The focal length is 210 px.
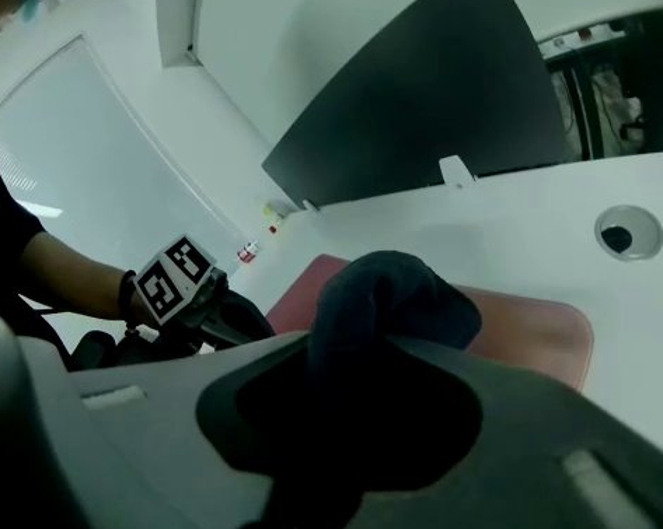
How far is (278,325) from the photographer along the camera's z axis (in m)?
0.390

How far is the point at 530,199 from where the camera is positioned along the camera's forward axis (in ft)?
0.580

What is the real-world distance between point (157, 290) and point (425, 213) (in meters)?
0.364

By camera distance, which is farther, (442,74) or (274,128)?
(274,128)

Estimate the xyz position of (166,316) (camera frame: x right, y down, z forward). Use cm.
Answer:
(-17.7, 6.2, 20.1)

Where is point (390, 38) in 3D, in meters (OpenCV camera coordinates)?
(0.064, -0.258, 0.154)

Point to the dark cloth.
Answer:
(391, 291)

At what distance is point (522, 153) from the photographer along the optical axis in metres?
0.173

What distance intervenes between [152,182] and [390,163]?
99.7 centimetres

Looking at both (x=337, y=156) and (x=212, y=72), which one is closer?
(x=337, y=156)

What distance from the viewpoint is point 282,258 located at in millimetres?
630

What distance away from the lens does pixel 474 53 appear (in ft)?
0.393

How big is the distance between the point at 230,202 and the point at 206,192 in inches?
4.55

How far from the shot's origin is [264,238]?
972 millimetres

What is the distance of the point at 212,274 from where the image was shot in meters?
0.253

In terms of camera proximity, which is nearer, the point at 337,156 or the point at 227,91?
the point at 337,156

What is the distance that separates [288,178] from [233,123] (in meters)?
0.492

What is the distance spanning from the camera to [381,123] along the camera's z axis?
0.904ft
